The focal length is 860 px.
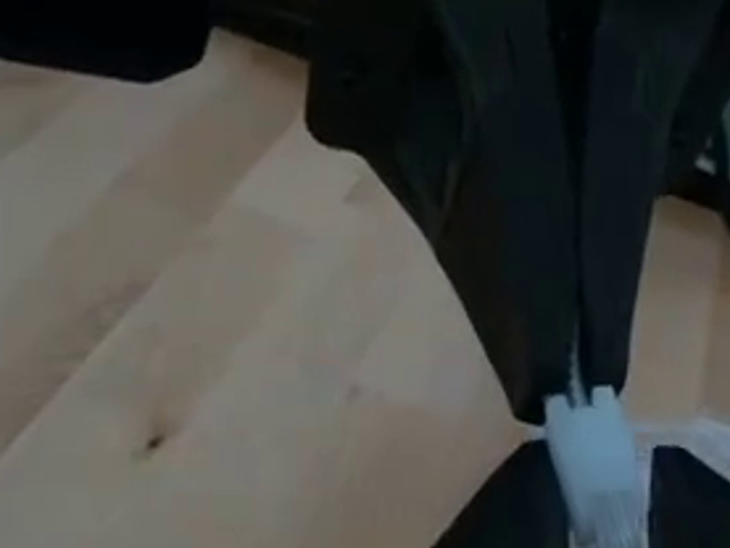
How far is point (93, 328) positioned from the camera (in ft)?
1.062

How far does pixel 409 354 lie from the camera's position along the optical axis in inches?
13.03

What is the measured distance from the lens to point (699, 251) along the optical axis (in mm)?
400

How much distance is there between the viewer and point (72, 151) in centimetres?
39.2

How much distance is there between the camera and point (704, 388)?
335 mm

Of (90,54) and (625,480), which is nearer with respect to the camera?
(625,480)

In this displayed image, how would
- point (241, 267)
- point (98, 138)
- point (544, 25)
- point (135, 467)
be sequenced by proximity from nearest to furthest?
point (544, 25)
point (135, 467)
point (241, 267)
point (98, 138)

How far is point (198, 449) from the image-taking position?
0.291 meters

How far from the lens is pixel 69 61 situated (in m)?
0.164

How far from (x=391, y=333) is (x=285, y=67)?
18.7 cm

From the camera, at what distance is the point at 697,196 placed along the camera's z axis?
1.396 feet

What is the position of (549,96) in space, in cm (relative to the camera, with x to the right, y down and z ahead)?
(2.4, -2.3, 11.2)

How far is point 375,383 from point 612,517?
0.753 ft

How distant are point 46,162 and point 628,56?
317 mm

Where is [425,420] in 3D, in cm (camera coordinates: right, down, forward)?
(2.2, 5.3, 30.9)

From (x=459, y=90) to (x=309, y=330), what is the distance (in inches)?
8.83

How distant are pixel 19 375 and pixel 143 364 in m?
0.038

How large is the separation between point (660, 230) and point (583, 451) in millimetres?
339

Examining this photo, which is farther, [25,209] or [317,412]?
[25,209]

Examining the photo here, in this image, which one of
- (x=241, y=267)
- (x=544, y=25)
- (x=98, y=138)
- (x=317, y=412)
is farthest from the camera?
(x=98, y=138)

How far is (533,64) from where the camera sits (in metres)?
0.113

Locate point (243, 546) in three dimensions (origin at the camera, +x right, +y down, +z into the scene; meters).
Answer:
(-0.036, 0.084, 0.267)

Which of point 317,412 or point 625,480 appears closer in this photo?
point 625,480
